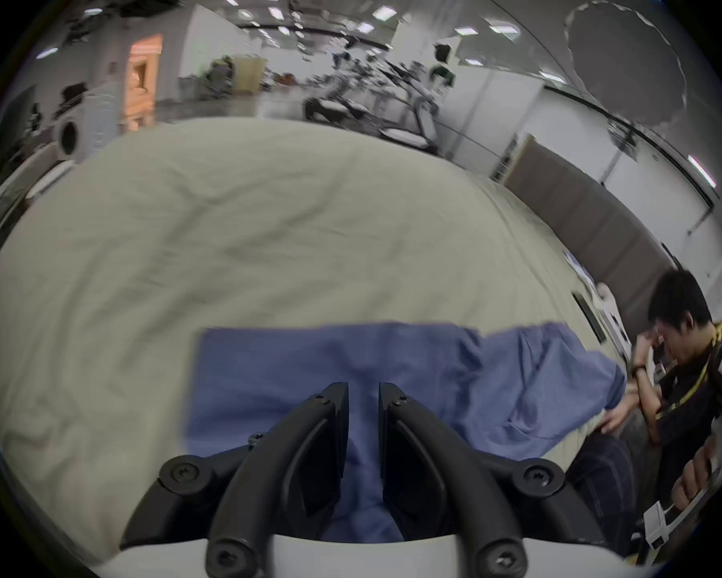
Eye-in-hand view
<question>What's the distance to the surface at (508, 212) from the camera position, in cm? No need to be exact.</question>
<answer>65</answer>
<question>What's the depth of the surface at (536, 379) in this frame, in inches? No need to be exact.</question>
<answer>7</answer>
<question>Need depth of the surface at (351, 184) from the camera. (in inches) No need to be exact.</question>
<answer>15</answer>
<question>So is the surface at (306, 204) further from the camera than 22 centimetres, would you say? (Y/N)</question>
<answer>Y</answer>
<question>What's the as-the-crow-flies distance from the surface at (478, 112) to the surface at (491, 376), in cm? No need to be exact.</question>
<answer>373</answer>
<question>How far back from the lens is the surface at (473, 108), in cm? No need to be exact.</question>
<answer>240</answer>
